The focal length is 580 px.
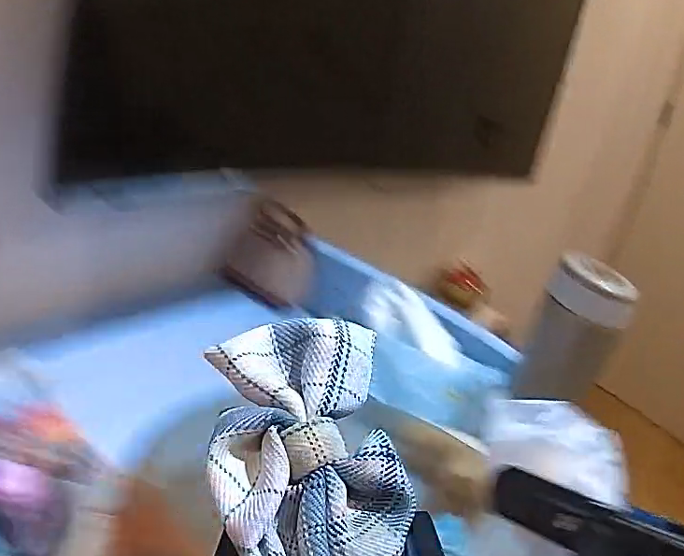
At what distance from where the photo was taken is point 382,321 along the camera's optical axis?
1.757 feet

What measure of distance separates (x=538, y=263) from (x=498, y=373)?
133.4cm

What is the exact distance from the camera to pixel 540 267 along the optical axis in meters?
1.809

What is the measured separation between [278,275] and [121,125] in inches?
11.80

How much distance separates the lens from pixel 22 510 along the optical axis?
0.182 meters

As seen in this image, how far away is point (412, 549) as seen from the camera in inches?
3.79

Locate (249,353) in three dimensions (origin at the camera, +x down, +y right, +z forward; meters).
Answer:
(0.016, -0.020, 0.121)

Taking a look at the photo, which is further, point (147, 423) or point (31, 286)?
point (31, 286)

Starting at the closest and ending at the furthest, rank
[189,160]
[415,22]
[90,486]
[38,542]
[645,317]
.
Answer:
1. [38,542]
2. [90,486]
3. [189,160]
4. [415,22]
5. [645,317]

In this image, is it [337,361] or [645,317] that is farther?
[645,317]

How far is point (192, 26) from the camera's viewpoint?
41.0 centimetres

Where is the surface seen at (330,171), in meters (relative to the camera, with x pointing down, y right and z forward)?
(-0.117, -0.012, 0.624)

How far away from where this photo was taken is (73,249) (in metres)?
0.518

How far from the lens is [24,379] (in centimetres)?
40.8

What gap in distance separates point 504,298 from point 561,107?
0.587 m

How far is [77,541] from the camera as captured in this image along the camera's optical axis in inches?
7.10

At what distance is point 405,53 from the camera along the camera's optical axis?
2.082 ft

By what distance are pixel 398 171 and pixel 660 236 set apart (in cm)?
201.1

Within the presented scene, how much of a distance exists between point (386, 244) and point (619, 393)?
2.007m

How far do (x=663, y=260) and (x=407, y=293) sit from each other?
2185mm

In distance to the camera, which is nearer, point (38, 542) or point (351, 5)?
point (38, 542)

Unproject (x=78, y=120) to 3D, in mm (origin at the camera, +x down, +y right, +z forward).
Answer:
(-119, -184, 369)

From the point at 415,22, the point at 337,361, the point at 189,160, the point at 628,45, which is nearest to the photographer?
the point at 337,361
